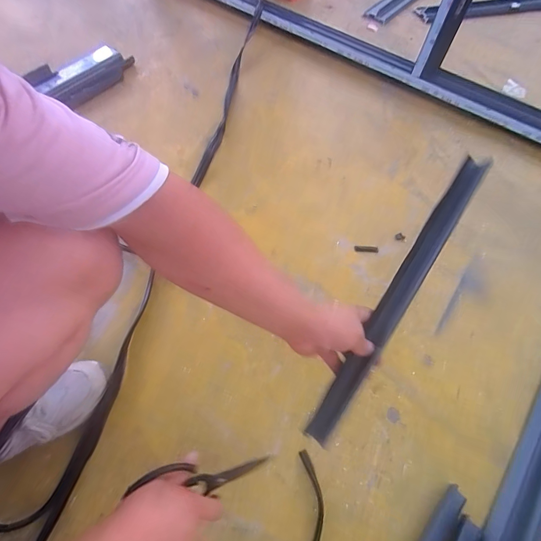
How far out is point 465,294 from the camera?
72.5 centimetres

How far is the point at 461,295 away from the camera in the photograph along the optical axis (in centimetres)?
72.7

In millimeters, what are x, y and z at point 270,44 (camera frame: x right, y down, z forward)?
(1, -784, 1221)

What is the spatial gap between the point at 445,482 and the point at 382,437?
10.4cm

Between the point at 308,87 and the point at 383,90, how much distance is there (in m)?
0.24

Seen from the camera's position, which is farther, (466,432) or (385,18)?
(385,18)

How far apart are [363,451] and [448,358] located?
0.24m

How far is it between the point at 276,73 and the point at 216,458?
1125 millimetres

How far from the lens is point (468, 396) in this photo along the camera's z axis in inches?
23.91

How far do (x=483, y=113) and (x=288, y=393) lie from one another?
0.96 m

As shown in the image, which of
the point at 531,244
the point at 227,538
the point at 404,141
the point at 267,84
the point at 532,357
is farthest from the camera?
the point at 267,84

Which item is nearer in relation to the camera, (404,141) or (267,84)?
(404,141)

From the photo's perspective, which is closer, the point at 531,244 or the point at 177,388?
the point at 177,388

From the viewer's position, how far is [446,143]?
0.97 meters

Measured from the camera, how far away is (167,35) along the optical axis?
4.030 feet

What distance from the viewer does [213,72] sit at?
3.640ft

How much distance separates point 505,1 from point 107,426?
6.404 ft

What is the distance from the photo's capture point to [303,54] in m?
1.20

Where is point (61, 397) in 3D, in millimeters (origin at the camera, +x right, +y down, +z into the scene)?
(-311, 189, 524)

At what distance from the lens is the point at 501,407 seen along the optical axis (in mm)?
601

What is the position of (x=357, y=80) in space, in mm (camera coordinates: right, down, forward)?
(281, -618, 1144)

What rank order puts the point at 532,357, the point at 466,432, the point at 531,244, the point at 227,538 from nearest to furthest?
the point at 227,538 → the point at 466,432 → the point at 532,357 → the point at 531,244

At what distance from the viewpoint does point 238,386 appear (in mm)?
600
